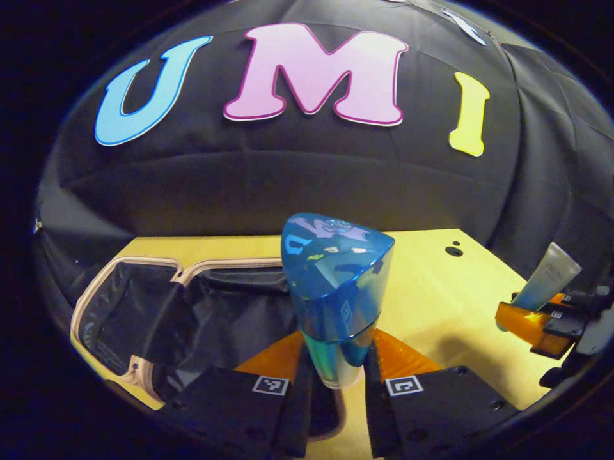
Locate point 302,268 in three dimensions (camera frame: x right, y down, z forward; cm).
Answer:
(-0.2, 1.4, 6.3)

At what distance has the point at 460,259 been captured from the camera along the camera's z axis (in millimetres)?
404

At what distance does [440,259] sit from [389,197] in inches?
8.44

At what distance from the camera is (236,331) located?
9.25 inches

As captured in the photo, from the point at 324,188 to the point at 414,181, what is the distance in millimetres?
219

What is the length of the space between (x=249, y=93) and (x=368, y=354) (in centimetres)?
44.0

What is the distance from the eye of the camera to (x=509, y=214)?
464 millimetres

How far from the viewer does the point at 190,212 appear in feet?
1.449

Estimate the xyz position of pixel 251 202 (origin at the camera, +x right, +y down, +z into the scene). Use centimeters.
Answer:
(-12.7, -7.0, 44.4)

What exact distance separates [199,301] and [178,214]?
281 mm

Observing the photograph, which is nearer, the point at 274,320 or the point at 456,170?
the point at 274,320

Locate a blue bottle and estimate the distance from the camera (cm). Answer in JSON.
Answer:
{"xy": [335, 294], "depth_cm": 5.4}

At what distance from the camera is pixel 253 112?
313 mm

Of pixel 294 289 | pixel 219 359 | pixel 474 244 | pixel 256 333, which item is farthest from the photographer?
pixel 474 244

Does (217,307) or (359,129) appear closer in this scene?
(217,307)

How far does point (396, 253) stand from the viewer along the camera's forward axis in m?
0.440

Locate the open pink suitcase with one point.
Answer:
[123,300]

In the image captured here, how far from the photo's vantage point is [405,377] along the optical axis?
0.059m

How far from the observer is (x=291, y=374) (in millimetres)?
76
